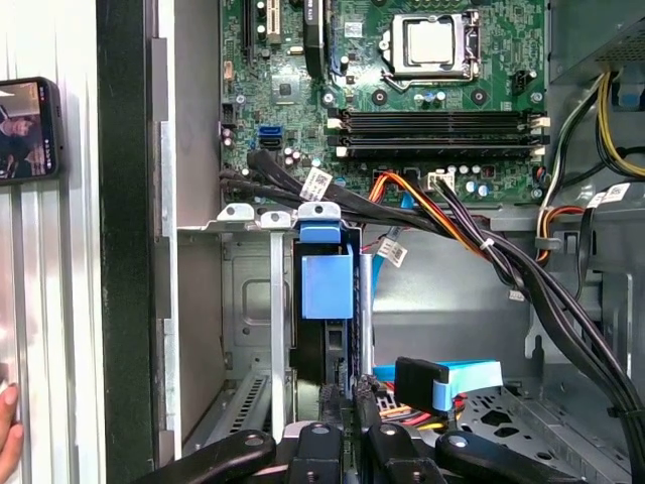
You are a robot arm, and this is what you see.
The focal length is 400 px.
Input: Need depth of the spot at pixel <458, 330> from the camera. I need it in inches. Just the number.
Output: 12.7
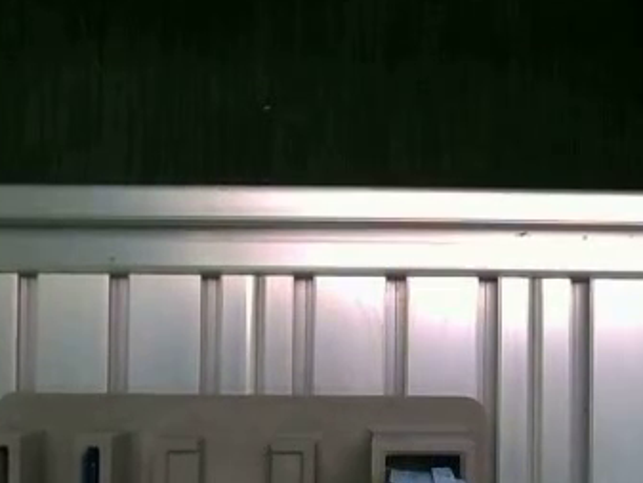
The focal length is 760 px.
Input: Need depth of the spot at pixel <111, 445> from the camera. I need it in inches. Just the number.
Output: 11.7
